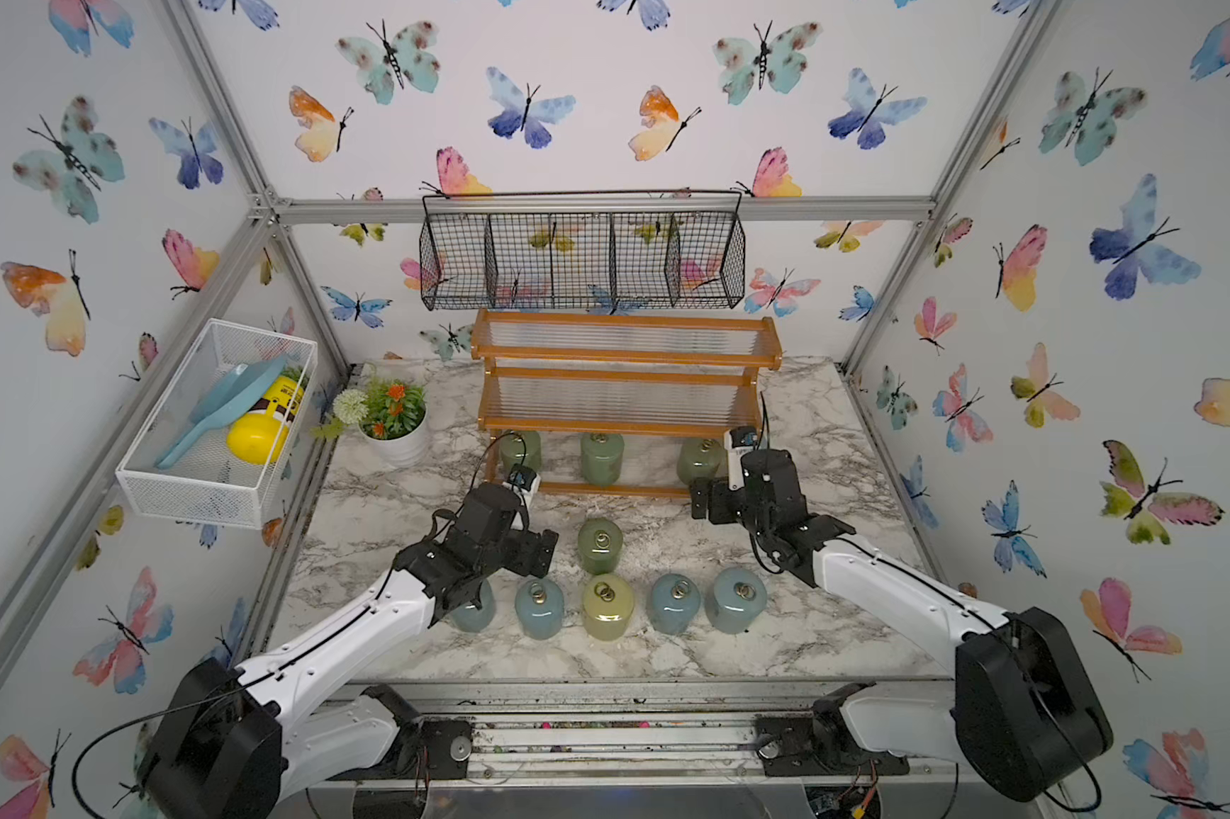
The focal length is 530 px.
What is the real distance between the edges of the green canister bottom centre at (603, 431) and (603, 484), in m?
0.11
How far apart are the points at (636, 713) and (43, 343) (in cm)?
88.4
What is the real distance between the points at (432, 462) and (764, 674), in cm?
70.0
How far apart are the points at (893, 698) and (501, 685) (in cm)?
53.2
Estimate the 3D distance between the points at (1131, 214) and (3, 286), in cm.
125.7
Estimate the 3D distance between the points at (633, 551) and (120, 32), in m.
1.03
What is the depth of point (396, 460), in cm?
104.3
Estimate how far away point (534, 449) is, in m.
0.99
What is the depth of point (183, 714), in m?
0.41
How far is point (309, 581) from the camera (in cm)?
91.8
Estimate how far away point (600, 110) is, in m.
0.85
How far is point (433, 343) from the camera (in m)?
1.22
